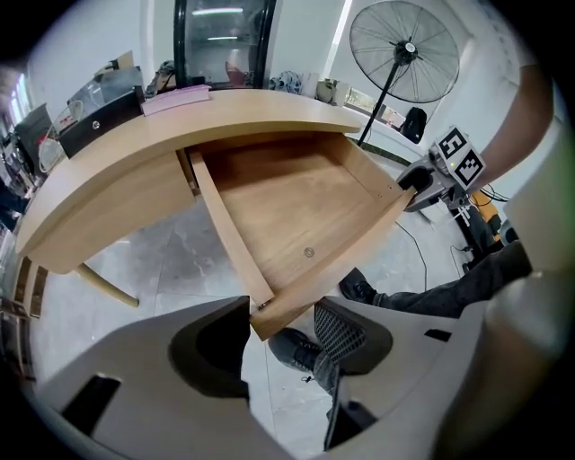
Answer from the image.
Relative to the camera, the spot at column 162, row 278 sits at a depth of 401 mm.
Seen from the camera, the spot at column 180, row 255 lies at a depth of 465 mm.
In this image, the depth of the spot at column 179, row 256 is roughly 463 mm.
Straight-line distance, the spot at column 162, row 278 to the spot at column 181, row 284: 91 mm.
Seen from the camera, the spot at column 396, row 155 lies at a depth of 1511 mm.
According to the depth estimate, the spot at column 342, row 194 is 279 mm from the camera.
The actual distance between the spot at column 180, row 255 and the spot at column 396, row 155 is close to 2597 mm.
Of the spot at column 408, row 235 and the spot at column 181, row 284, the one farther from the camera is the spot at column 408, row 235.
